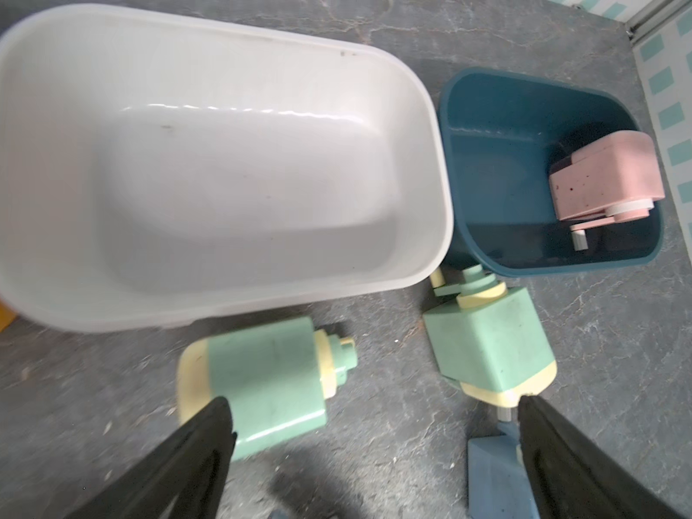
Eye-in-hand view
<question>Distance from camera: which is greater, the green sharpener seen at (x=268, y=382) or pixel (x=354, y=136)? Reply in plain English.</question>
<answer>Of the pair the green sharpener seen at (x=268, y=382) and pixel (x=354, y=136), the one farther out is pixel (x=354, y=136).</answer>
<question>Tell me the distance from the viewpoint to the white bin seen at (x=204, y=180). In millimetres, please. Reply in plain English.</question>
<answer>Seen from the camera, the white bin seen at (x=204, y=180) lies at a depth of 225 millimetres.</answer>
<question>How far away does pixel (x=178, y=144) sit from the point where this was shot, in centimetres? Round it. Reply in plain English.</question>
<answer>In this image, the depth of pixel (x=178, y=144) is roughly 22 centimetres.</answer>
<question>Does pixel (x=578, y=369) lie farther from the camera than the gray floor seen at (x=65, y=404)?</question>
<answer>yes</answer>
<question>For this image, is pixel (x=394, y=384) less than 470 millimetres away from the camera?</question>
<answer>yes</answer>
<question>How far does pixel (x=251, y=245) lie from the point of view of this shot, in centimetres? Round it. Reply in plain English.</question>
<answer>The z-distance from the camera to pixel (x=251, y=245) is 23 centimetres.</answer>
